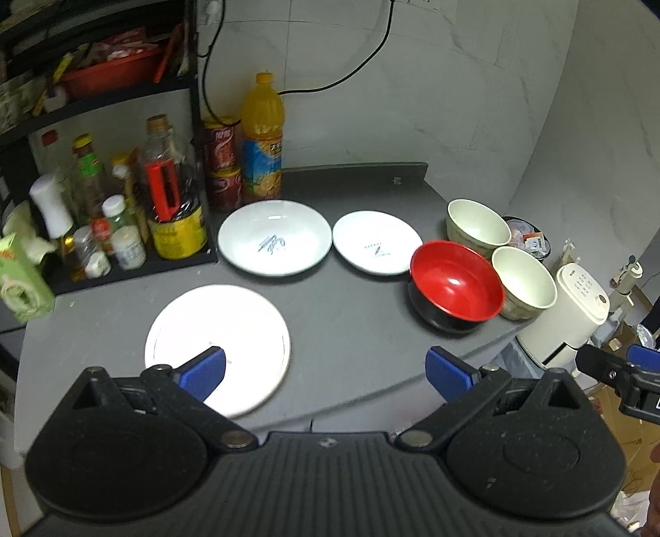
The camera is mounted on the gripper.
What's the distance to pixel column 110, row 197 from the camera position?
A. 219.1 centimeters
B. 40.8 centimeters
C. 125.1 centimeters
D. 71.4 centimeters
B
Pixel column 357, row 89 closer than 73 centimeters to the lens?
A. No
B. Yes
B
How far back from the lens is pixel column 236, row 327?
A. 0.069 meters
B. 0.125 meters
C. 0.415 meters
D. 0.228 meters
C
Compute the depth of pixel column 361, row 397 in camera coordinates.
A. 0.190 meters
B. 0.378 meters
B
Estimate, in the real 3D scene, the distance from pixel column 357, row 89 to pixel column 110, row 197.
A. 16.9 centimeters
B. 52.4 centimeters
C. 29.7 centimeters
B
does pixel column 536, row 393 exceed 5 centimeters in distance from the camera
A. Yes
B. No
A
